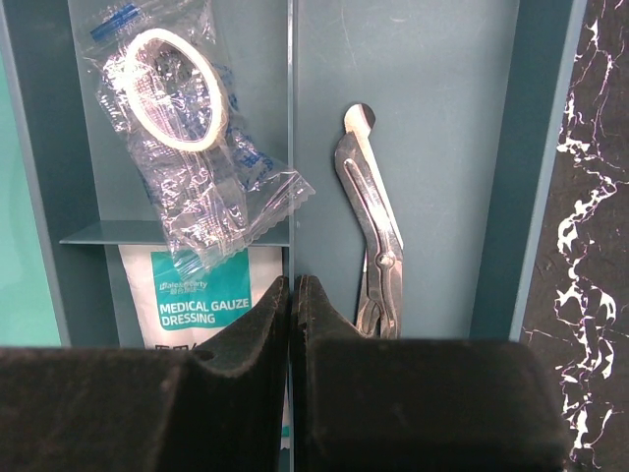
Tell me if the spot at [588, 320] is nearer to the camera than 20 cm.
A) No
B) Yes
A) No
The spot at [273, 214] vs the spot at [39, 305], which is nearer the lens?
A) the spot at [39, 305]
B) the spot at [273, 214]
B) the spot at [273, 214]
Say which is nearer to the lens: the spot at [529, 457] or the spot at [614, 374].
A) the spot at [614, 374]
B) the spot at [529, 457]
B) the spot at [529, 457]
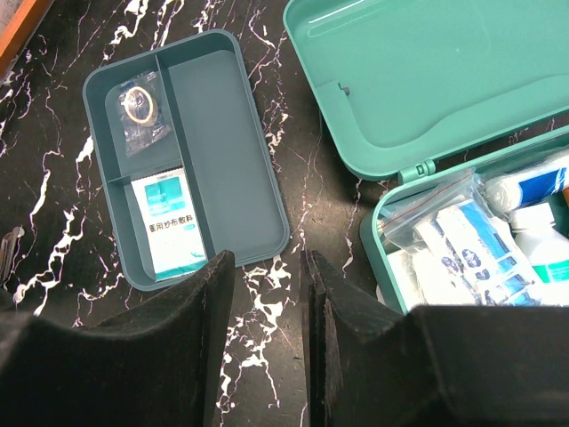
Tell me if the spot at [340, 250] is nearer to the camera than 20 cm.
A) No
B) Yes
A) No
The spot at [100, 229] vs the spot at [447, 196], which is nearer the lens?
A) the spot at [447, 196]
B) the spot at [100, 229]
A) the spot at [447, 196]
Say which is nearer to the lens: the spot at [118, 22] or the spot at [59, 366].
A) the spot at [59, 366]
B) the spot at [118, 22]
A) the spot at [59, 366]
